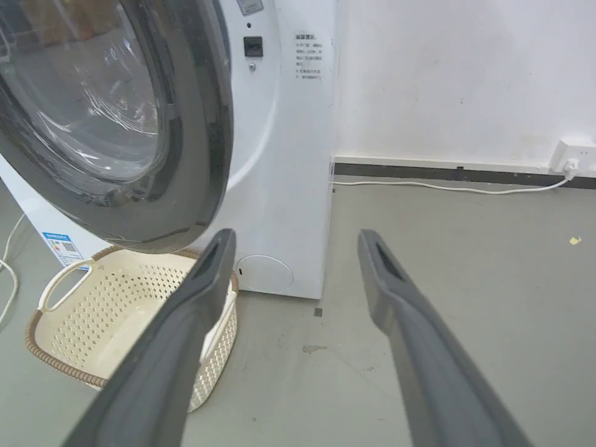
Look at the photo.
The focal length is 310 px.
Question: If you measured straight from the surface at column 369, row 336 to the white washing machine at column 279, row 186 with a ruler, what would you get? A rough figure will do.
Answer: Roughly 349 mm

Question: Q: distance between the surface at column 569, row 264 and the surface at column 72, row 29? A rough figure will do.
Answer: Roughly 1069 mm

Question: Tell which is farther away: the surface at column 146, row 262 or the white washing machine at column 279, row 186.
Answer: The surface at column 146, row 262

Question: Looking at this photo, what's the depth of the surface at column 453, row 162? A rough figure will do.
Answer: Roughly 951 mm

Question: Looking at this photo, what's the depth of the surface at column 262, row 234? A rough figure will do.
Answer: Roughly 525 mm

Question: Range to the surface at column 72, row 29? A rough figure will do.
Answer: Roughly 384 mm

Question: How far apart, point to point, are the surface at column 262, row 234 and the surface at column 146, row 262? A rough figure will do.
Answer: Roughly 253 mm

